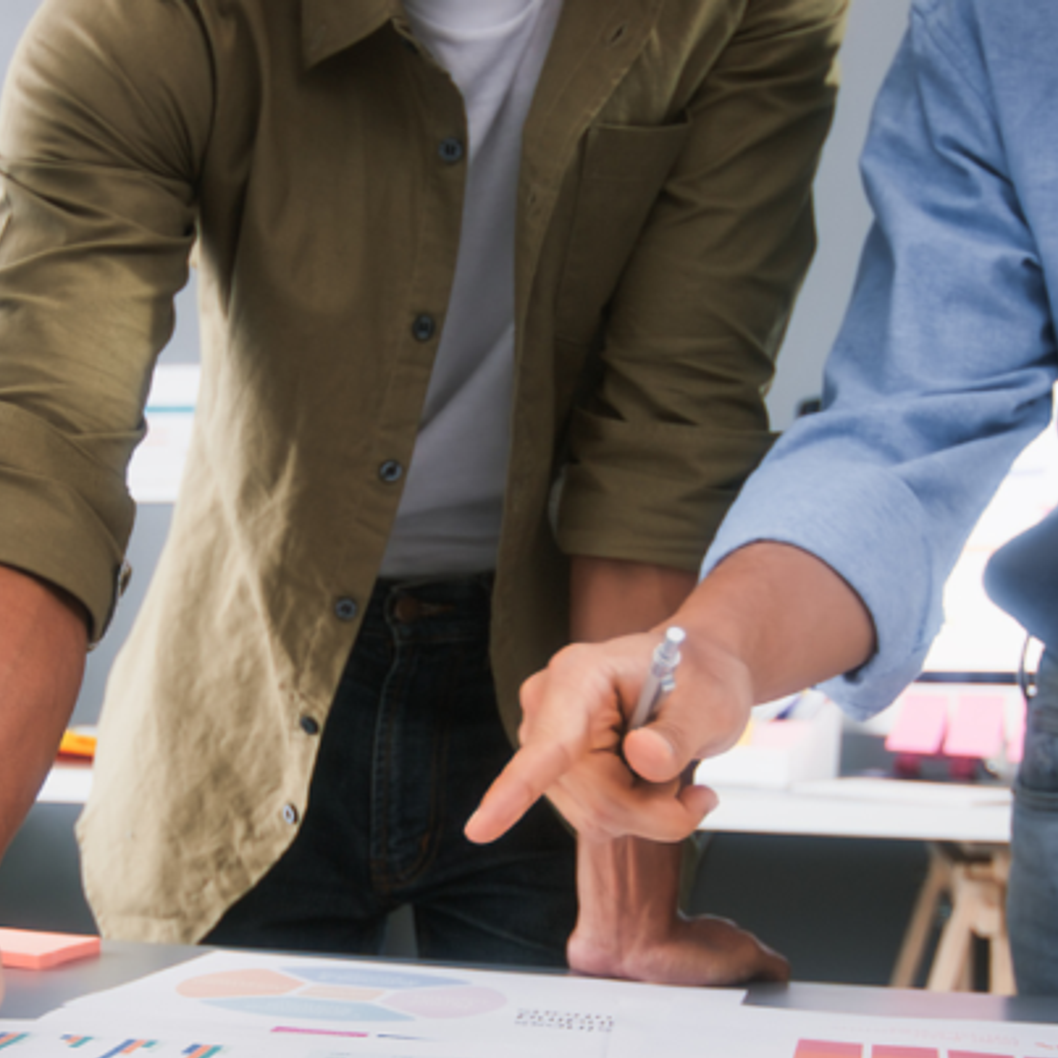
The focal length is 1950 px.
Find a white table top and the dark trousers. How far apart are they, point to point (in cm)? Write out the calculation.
White table top: pixel (783, 804), depth ≈ 241.6 cm
Dark trousers: pixel (416, 804), depth ≈ 122.5 cm
Gap across the image ≈ 50.4 cm
Depth gap = 241.6 − 122.5 = 119.1 cm
Straight-line distance = √(gap across the image² + depth gap²) = √(50.4² + 119.1²) = 129.3 cm
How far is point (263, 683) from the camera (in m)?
1.217
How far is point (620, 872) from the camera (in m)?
0.996
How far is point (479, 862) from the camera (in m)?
1.233
